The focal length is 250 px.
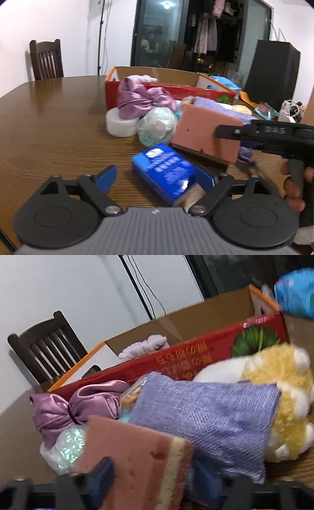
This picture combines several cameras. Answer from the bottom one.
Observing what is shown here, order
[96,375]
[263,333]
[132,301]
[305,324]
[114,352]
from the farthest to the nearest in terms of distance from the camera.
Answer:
[132,301], [114,352], [305,324], [96,375], [263,333]

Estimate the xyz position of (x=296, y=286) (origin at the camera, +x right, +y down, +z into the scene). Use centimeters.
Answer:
(24.0, -17.1, 36.2)

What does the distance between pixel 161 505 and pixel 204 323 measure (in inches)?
15.31

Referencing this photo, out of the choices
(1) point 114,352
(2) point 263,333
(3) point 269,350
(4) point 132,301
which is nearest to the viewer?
(3) point 269,350

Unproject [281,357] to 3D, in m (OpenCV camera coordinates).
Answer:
(0.093, -0.021, 0.172)

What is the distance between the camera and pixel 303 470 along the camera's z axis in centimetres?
13.9

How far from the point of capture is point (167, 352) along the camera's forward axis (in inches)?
10.48

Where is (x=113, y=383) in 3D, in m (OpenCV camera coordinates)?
(-0.048, 0.001, 0.276)

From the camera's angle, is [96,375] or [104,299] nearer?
[96,375]

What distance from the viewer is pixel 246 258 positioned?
5.487 feet

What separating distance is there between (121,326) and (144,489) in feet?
5.715

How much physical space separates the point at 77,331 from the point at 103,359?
3.088ft

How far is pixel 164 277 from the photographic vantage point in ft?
5.716

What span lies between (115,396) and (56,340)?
3.171 ft

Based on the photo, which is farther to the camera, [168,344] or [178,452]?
[168,344]

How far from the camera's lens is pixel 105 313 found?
164.3 centimetres

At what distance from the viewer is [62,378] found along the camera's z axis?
1.237 ft

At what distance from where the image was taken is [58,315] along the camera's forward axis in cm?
116.0

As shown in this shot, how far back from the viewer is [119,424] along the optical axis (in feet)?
0.498

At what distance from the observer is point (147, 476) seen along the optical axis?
0.127m

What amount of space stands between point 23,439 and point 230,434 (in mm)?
423
